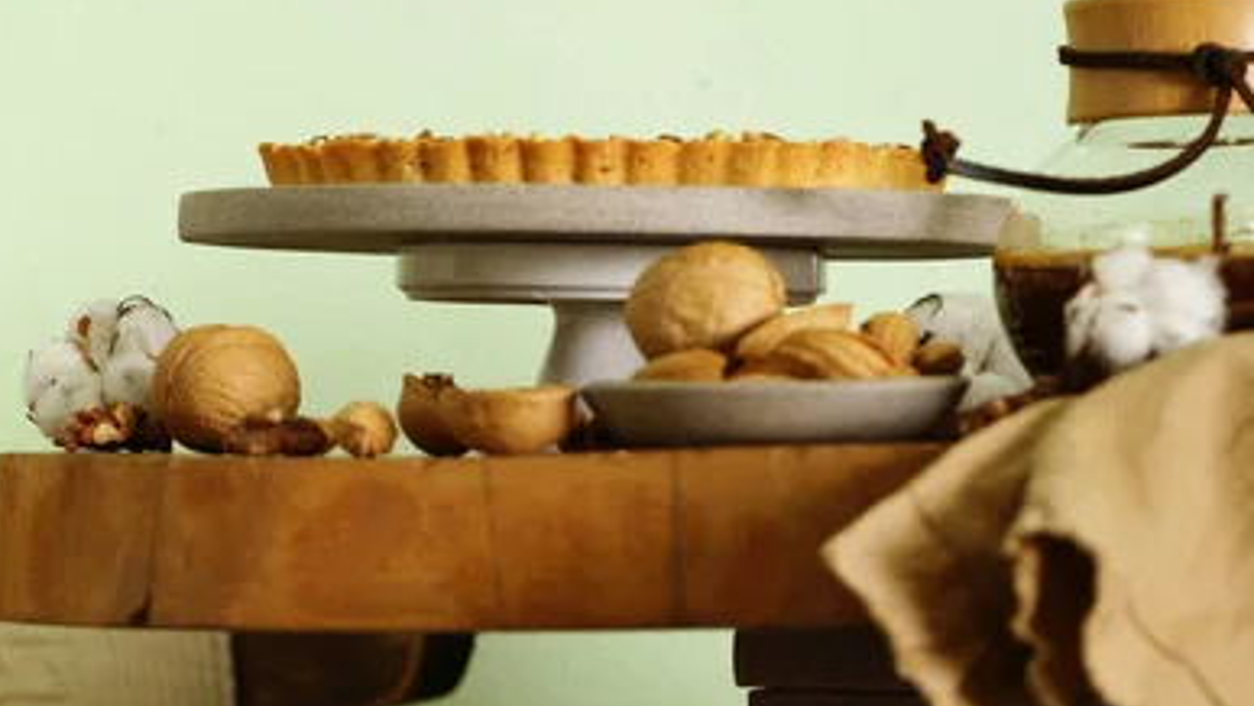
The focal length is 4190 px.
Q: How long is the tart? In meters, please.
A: 0.21 metres
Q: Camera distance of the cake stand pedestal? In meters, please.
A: 1.31 metres
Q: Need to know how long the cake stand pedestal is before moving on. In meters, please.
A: 0.25 metres
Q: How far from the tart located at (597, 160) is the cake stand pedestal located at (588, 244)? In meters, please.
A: 0.04 metres
